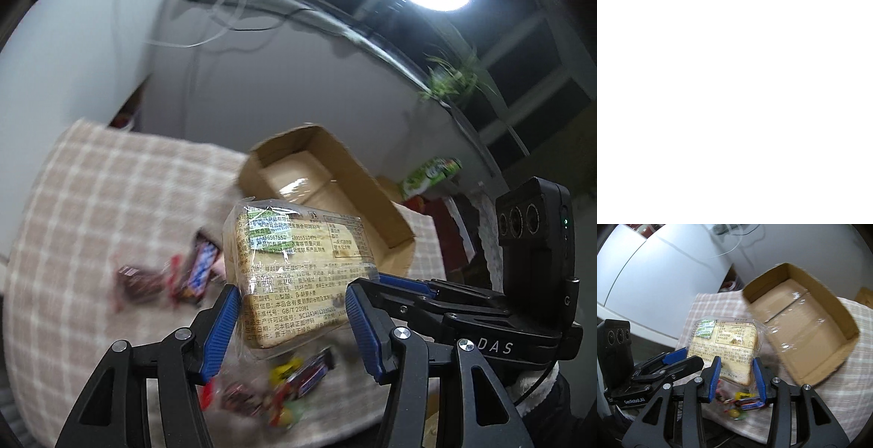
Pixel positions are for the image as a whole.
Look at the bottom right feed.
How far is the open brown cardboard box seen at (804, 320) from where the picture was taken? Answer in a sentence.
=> From the lens, the open brown cardboard box seen at (804, 320) is about 8.4 inches away.
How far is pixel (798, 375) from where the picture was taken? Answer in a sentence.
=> From the lens, pixel (798, 375) is about 7.2 inches away.
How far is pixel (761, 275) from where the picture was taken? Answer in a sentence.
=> From the lens, pixel (761, 275) is about 9.5 inches away.
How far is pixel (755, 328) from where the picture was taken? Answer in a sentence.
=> From the lens, pixel (755, 328) is about 5.4 inches away.
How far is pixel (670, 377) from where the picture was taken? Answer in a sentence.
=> From the lens, pixel (670, 377) is about 3.7 inches away.
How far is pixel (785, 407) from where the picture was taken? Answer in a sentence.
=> From the lens, pixel (785, 407) is about 1.8 inches away.
